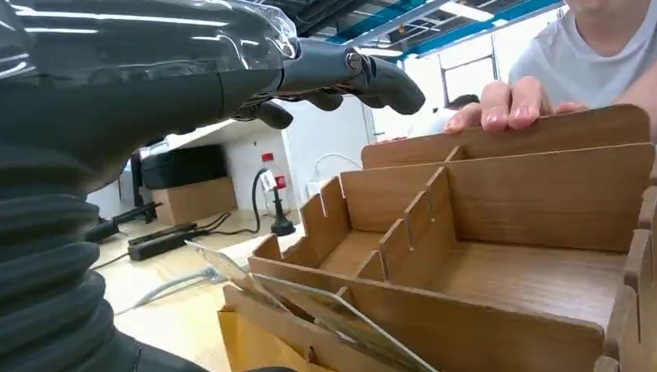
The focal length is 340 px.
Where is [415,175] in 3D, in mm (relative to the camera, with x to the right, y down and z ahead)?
(60, -7, 234)

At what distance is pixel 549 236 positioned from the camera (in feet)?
0.59

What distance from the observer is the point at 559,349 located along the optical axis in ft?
0.33

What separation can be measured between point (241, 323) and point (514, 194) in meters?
0.18

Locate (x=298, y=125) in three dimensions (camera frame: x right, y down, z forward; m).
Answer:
(-0.048, -0.098, 0.552)

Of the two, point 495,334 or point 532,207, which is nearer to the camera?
point 495,334

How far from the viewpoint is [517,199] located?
0.19m

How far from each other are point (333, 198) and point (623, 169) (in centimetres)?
18.5

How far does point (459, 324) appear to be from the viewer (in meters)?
0.12

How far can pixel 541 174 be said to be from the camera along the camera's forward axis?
0.579 feet

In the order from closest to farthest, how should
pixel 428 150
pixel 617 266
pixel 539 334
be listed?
pixel 539 334 → pixel 617 266 → pixel 428 150

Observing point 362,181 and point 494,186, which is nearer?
point 494,186

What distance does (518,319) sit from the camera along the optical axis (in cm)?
10.8

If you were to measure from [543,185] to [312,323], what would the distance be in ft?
0.46

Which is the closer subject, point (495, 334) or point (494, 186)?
point (495, 334)

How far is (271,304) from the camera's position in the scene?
0.18 metres

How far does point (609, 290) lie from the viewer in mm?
143

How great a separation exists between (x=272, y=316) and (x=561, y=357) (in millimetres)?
125

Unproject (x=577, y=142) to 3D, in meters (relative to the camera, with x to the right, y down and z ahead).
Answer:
(0.134, -0.024, 0.179)

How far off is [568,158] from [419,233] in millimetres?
85

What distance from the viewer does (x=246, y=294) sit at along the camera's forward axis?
7.77 inches

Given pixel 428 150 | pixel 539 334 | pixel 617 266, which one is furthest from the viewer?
pixel 428 150

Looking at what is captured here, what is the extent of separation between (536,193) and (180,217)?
39.36 inches
